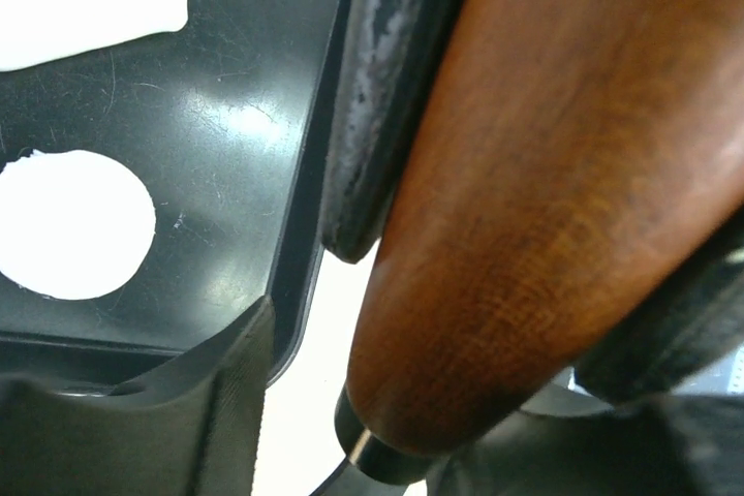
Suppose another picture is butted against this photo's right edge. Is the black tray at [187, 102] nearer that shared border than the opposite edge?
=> No
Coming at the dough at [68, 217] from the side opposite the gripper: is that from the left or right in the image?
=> Left
